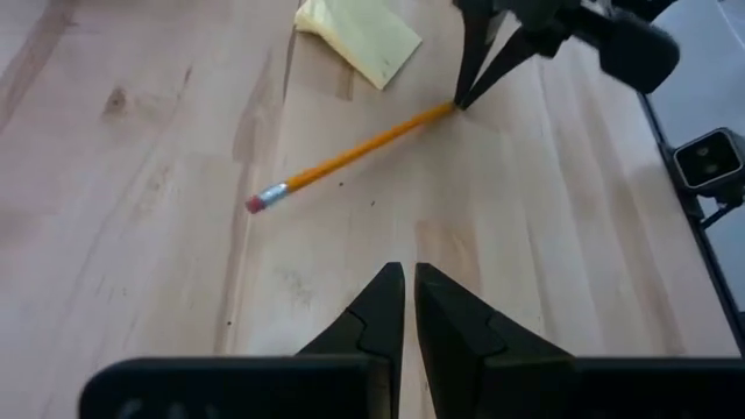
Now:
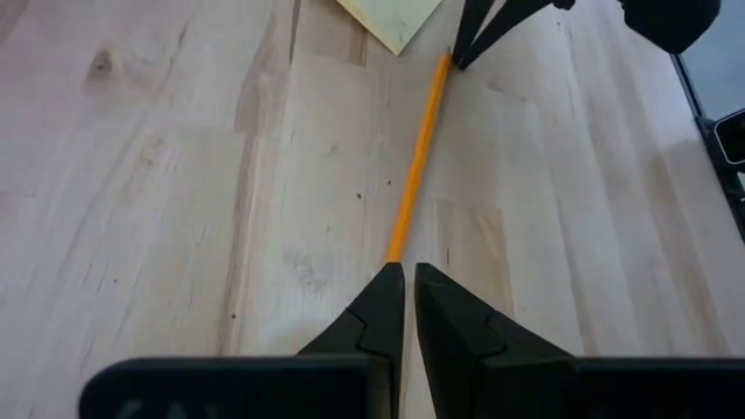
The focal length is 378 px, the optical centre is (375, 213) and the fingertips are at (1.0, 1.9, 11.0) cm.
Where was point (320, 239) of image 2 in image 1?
[309, 254]
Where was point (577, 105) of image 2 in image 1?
[548, 135]
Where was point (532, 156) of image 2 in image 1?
[505, 180]
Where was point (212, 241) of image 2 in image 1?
[210, 256]
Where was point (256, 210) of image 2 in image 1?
[251, 228]
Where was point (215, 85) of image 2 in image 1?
[217, 118]
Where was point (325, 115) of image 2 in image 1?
[314, 144]
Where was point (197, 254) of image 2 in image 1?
[197, 267]
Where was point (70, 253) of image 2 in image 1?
[85, 265]
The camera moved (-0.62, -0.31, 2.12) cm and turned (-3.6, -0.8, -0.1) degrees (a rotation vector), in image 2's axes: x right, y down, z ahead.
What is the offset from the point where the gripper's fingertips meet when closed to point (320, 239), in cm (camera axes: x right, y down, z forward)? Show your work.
Match in image 1: (309, 254)
Lens distortion: small
Without the rotation = (309, 254) rotated by (3.6, 0.8, 0.1) degrees = (315, 230)
Parallax in y = 230 − 239 = -9 px, too small to triangulate
Depth ≈ 17.7 cm
Right of the camera = (x − centre x) × depth / focal length = (320 − 375) × 17.7 / 378 = -2.6 cm
Down from the camera = (y − centre y) × depth / focal length = (239 − 213) × 17.7 / 378 = 1.2 cm
From the fingertips = (right, down, depth) − fingertips = (-2.6, 1.2, 17.7) − (1.0, 1.9, 11.0) = (-3.6, -0.7, 6.7) cm
Would closing now pinch that exact spot? no
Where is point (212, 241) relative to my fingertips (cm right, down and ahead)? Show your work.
Match in image 1: (210, 256)
Lens distortion: small
Without the rotation = (210, 256) rotated by (3.6, 0.8, 0.1) degrees = (217, 232)
Parallax in y = 232 − 241 = -9 px, too small to triangulate
Depth ≈ 16.0 cm
Right of the camera = (x − centre x) × depth / focal length = (212 − 375) × 16.0 / 378 = -6.9 cm
Down from the camera = (y − centre y) × depth / focal length = (241 − 213) × 16.0 / 378 = 1.2 cm
From the fingertips = (right, down, depth) − fingertips = (-6.9, 1.2, 16.0) − (1.0, 1.9, 11.0) = (-7.9, -0.7, 5.0) cm
Would closing now pinch that exact spot? no
